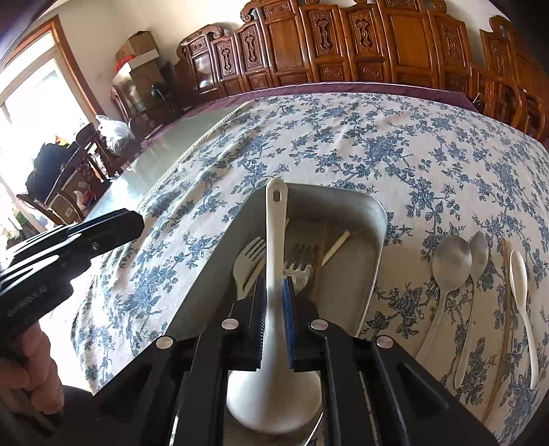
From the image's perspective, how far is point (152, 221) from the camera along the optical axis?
1.054 ft

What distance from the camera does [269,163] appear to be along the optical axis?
31.3cm

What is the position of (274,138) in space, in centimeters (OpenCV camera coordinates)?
(0.2, -17.4, 36.8)

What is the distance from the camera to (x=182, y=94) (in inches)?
57.65

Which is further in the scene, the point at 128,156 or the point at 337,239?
the point at 128,156

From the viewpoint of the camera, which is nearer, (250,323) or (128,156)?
(250,323)

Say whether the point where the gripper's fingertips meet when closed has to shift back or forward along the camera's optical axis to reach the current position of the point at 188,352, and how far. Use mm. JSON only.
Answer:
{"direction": "back", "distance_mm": 62}

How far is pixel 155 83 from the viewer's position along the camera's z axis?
121.8 cm

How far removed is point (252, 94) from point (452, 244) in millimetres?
1323

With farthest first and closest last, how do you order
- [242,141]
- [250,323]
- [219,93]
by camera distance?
[219,93] → [242,141] → [250,323]

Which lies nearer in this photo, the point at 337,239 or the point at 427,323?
the point at 427,323

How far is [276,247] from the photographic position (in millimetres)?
141

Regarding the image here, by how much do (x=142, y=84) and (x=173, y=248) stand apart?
1831 mm

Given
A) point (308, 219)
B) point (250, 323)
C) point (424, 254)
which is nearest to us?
point (250, 323)

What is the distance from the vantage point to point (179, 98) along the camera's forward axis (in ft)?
4.797

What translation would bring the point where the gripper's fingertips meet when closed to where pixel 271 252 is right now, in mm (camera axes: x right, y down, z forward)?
(-2, -23, 10)

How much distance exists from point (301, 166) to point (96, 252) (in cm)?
26.6

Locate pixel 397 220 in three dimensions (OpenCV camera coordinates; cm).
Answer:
(12.9, -1.2, 19.1)

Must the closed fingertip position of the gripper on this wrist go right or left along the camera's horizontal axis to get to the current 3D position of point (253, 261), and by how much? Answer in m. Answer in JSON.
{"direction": "left", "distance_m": 0.020}

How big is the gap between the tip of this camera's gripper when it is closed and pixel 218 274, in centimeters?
6.4

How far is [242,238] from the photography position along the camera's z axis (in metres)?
0.192

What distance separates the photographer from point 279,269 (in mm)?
133

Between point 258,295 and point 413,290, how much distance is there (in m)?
0.136

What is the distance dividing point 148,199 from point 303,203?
34.5 cm

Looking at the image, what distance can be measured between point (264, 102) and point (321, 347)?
0.621 m

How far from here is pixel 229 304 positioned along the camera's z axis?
7.45 inches

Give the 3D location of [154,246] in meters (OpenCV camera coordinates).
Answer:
(-0.176, 0.023, 0.280)
